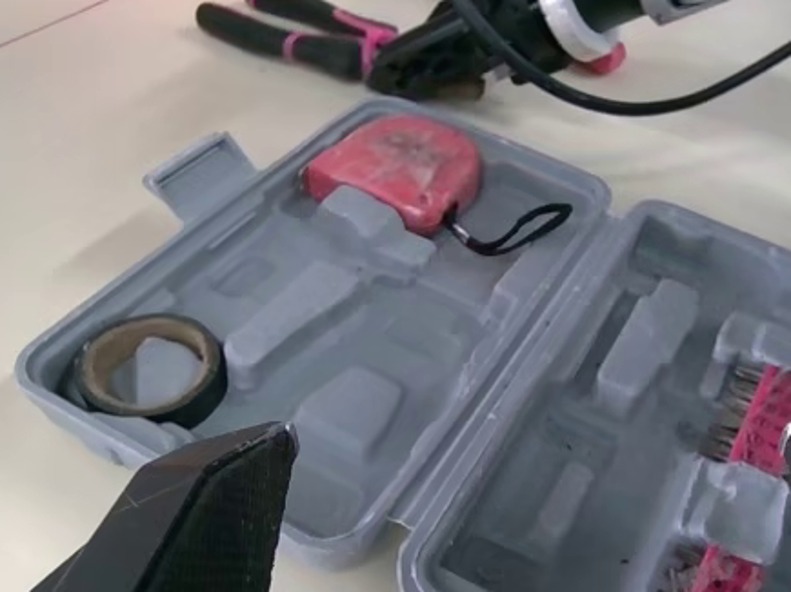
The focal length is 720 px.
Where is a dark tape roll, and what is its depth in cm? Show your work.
Pixel: (117, 342)
Edges: (81, 353), (226, 379)
Size in the image = √((226 − 81)² + (379 − 353)²) = 147 px
Actual size ≈ 4.5 cm
Distance from the camera = focal length × actual size ÷ size in the image = 720 × 4.5 ÷ 147 = 22.0 cm
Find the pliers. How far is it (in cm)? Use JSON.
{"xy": [342, 55], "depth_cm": 35.2}
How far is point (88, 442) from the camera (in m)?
0.20
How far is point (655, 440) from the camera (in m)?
0.23
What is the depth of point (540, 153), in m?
0.30
